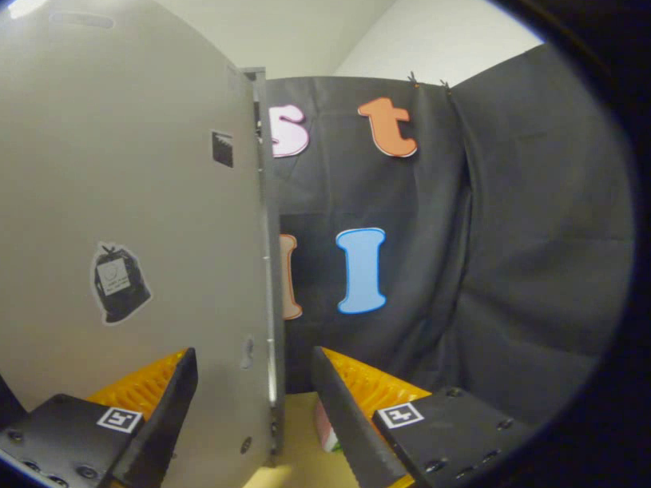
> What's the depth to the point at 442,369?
0.905m
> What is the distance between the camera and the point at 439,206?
0.877m
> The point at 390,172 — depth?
0.864m
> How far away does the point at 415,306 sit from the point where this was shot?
0.885m
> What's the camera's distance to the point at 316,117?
0.842m
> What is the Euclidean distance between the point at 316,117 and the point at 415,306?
0.838m
